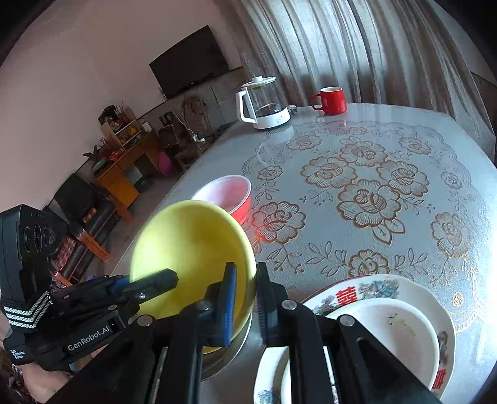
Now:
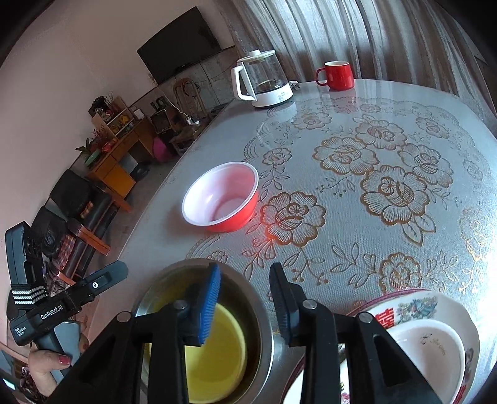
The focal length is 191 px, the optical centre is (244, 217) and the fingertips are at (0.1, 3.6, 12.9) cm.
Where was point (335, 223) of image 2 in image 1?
[312, 226]
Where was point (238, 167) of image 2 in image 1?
[235, 179]
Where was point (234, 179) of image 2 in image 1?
[230, 190]
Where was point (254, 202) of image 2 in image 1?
[247, 208]
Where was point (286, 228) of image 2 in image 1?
[272, 230]
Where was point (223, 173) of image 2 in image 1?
[221, 184]
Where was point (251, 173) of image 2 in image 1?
[245, 185]
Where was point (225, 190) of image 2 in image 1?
[221, 199]
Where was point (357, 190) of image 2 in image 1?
[335, 200]
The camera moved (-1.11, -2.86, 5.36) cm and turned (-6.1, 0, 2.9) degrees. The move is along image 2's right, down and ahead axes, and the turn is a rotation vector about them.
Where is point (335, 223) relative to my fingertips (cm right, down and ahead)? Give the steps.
Match in image 1: (312, 226)
Lens distortion: too large to triangulate
Estimated depth ≈ 22.0 cm
Right of the camera ≈ 11.3 cm
Down from the camera ≈ 0.9 cm
Offset = (right, down, depth) − fingertips = (11.3, 0.9, 22.0) − (0.1, 3.6, 12.9) = (11.2, -2.7, 9.1) cm
Would the fingertips close on that exact spot? no
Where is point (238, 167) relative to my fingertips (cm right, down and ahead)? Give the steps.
Match in image 1: (235, 179)
Lens distortion: small
Corrected for the turn = (235, 179) rotated by (6.1, 0, -2.9) degrees = (232, 158)
Disparity in y = 158 − 167 = -9 px, too small to triangulate
Estimated depth ≈ 28.1 cm
Right of the camera ≈ -1.0 cm
Down from the camera ≈ -7.5 cm
Offset = (right, down, depth) − fingertips = (-1.0, -7.5, 28.1) − (0.1, 3.6, 12.9) = (-1.1, -11.1, 15.2) cm
Would the fingertips close on that exact spot? no
